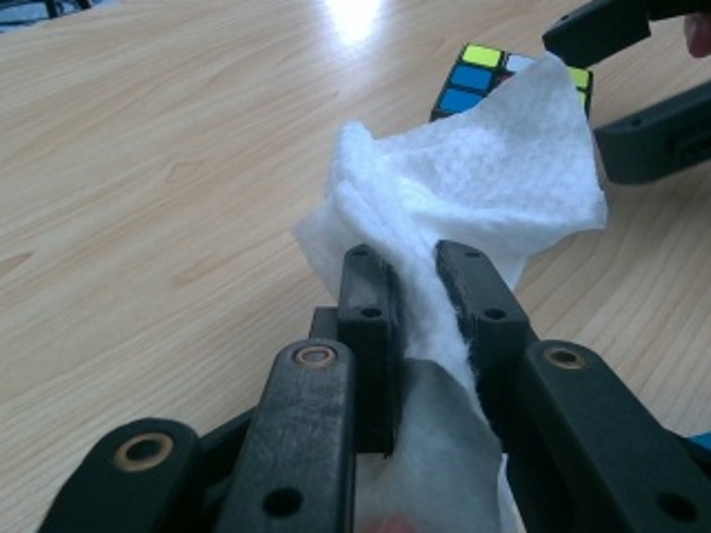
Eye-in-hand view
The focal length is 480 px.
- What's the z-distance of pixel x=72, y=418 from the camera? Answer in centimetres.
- 15.8cm
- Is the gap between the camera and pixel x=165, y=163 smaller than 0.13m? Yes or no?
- No
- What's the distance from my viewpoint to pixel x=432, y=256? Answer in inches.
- 3.8in
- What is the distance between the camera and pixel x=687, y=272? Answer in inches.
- 8.0in
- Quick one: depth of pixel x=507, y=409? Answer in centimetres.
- 7.7cm
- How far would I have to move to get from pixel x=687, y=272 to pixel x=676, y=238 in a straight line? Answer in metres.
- 0.020m
